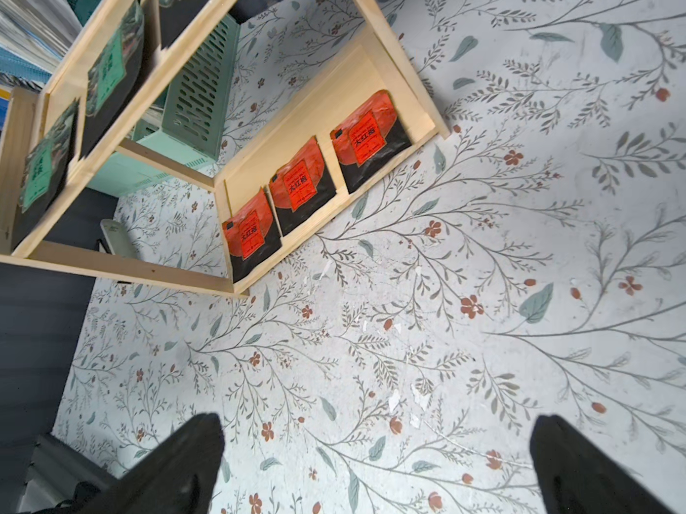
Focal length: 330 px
what correction lines the end effector up with the green label near column 40, row 167? horizontal and vertical
Answer in a sentence. Move the gripper 9.8 inches to the left and 1.0 inches up.
Would moving the gripper 13 inches in its pointing direction leave it still before the green label near column 40, row 167? No.
